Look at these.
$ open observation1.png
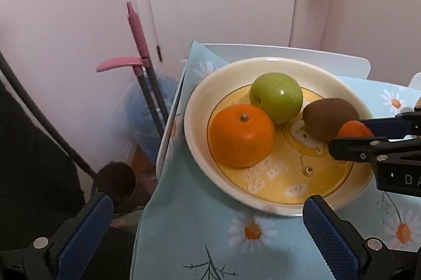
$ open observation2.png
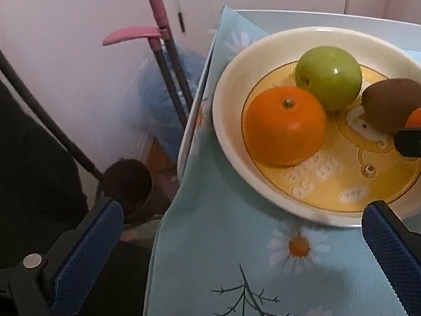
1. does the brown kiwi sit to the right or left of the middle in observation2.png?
Right
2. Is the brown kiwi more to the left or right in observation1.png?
Right
